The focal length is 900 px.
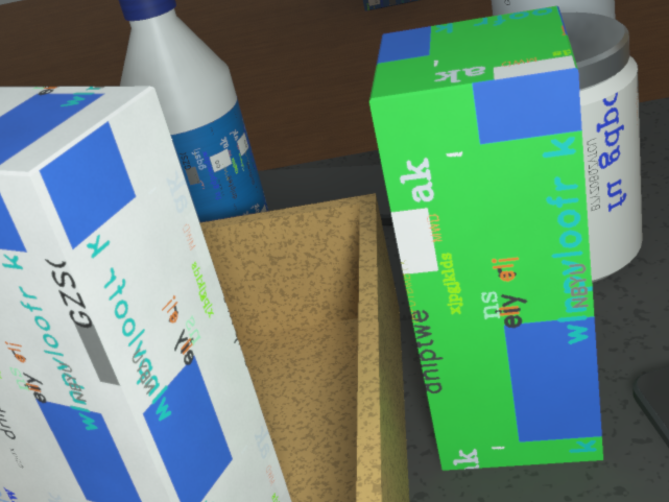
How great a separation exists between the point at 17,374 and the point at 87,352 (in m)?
0.04

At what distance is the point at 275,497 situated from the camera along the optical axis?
34.0 centimetres

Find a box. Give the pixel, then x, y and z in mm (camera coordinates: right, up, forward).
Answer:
(494, 234), at (59, 6, 331)

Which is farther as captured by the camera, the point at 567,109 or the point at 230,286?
the point at 230,286

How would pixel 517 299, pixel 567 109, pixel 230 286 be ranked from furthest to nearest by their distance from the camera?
pixel 230 286, pixel 517 299, pixel 567 109

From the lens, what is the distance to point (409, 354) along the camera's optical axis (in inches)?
18.69

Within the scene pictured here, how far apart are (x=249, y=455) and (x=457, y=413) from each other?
0.331 feet

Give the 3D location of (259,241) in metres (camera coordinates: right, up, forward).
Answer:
(-0.040, 0.005, 0.482)

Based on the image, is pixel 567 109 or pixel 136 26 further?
pixel 136 26

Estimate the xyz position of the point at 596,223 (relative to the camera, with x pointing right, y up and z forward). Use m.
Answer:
(0.136, 0.014, 0.469)

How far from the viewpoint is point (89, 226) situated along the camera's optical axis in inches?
9.60

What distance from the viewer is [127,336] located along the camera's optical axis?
0.26 m

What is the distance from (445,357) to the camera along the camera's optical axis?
36.5 cm

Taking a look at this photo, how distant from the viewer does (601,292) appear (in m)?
0.49

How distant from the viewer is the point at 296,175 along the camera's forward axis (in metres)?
0.67

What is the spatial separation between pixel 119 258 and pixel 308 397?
22.0 centimetres

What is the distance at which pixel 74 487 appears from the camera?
0.31 meters

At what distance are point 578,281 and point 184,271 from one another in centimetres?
15.0
